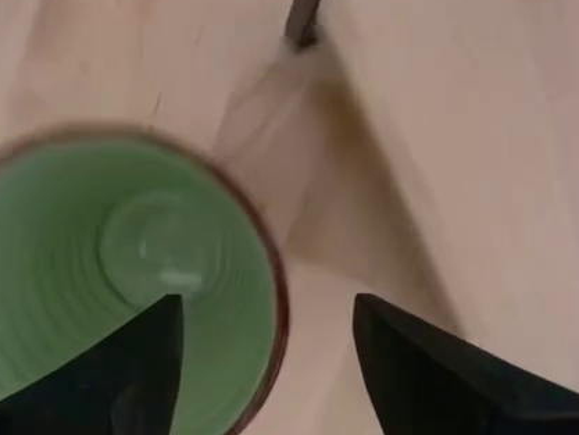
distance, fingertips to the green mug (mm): 70
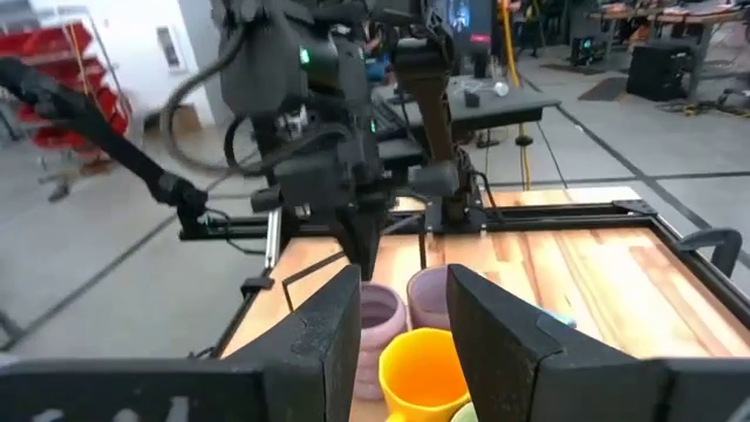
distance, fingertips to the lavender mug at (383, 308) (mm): 322
